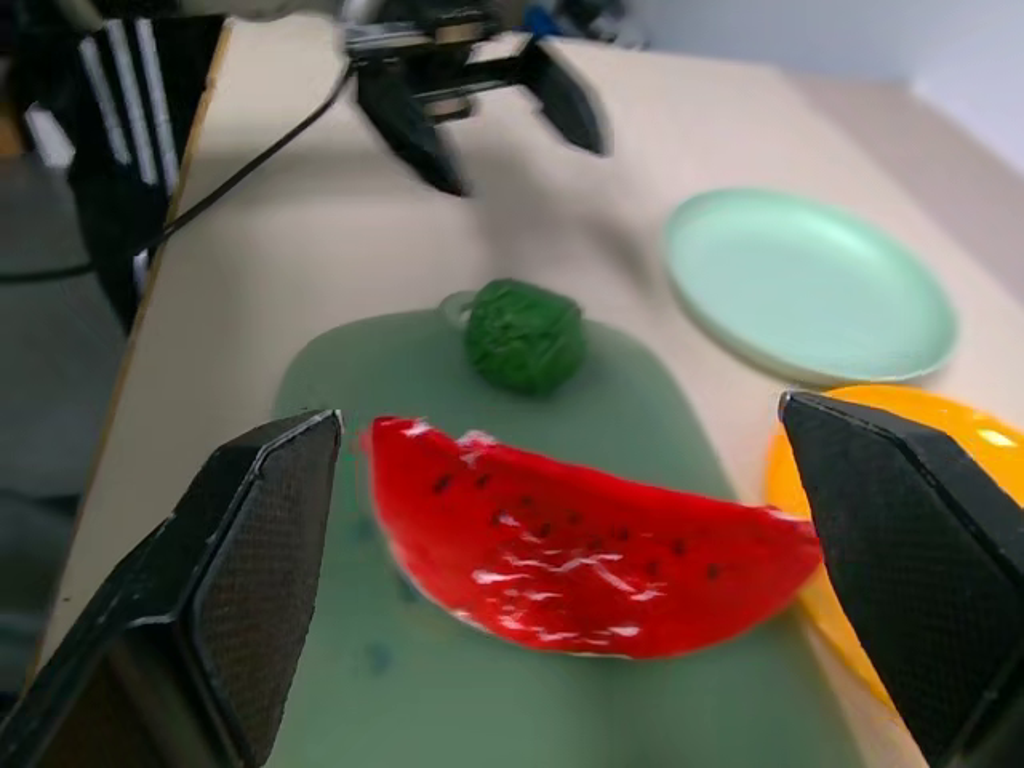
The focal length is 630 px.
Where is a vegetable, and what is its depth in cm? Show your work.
Position in the image: (524, 333)
Edge pixels: (467, 323), (583, 352)
Size in pixels = sqrt((583 - 467)^2 + (352 - 323)^2) = 120 px
Actual size: about 5.7 cm
Depth = focal length * actual size / size in pixels = 630 * 5.7 / 120 = 29.9 cm
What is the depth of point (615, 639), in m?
0.217
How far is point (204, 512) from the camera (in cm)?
6.4
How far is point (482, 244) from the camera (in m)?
0.404
